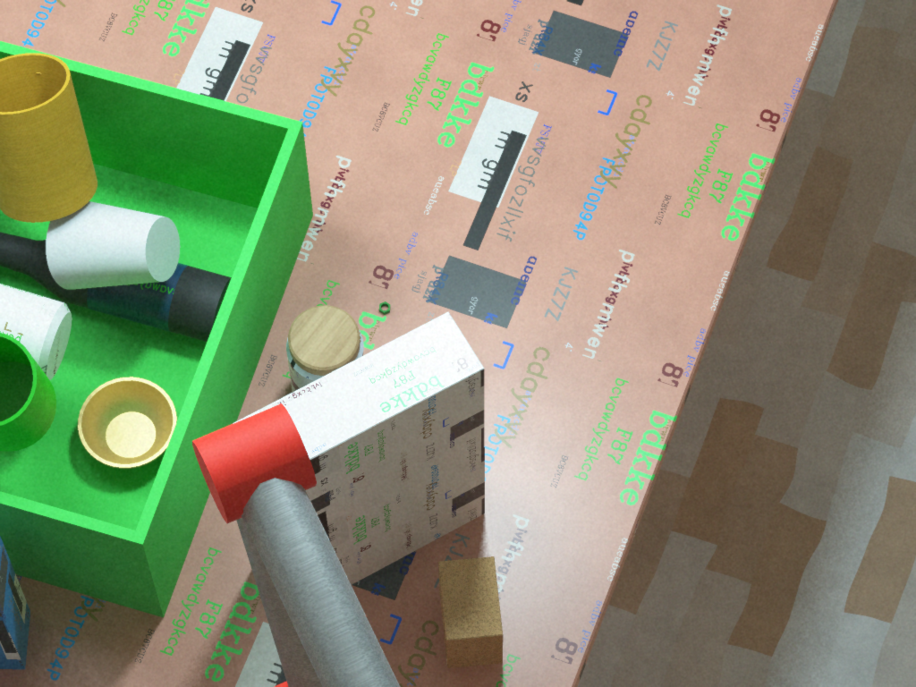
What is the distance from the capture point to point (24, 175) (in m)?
2.486

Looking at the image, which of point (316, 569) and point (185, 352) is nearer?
point (316, 569)

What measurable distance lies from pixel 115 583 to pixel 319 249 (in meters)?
0.377

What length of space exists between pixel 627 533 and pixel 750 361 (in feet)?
2.579

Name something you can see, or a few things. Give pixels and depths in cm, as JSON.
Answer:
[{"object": "bowl", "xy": [127, 422], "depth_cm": 259.6}, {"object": "cup", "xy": [111, 248], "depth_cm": 251.2}]

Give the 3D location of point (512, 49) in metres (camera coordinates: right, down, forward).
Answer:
(0.050, -0.271, 2.759)

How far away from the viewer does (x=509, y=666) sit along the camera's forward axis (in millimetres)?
2505

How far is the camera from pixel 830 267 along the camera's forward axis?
3356 mm

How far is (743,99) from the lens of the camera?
2.734m

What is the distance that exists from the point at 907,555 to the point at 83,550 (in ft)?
3.629

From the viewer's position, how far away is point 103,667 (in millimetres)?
2508

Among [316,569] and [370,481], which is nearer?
[316,569]

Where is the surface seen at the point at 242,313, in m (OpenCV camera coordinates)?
(-0.180, -0.025, 2.507)

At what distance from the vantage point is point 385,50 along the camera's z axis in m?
2.760

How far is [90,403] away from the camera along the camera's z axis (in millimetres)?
2579

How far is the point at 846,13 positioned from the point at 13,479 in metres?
1.338

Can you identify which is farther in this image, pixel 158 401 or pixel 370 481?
pixel 158 401

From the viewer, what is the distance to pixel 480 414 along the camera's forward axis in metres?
2.369
